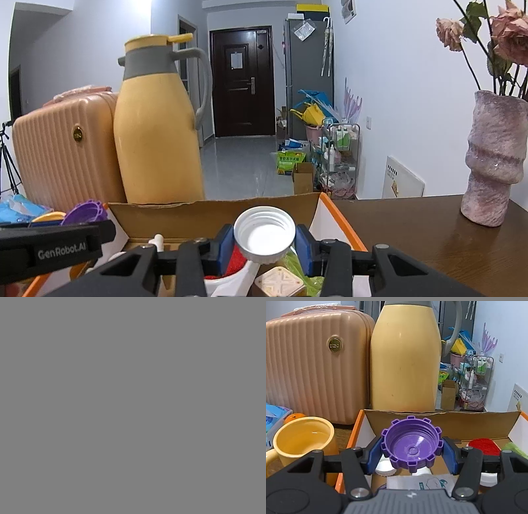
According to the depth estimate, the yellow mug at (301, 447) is 26 centimeters from the camera.
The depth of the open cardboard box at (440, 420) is 32 centimeters.
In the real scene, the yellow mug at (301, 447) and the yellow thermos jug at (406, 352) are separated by 24 centimeters, point to point.
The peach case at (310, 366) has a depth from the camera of 31 centimeters.
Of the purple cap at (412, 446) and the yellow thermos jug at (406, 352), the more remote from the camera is the yellow thermos jug.
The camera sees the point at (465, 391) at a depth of 197 centimeters.
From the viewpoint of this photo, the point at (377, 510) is 5 centimeters away.
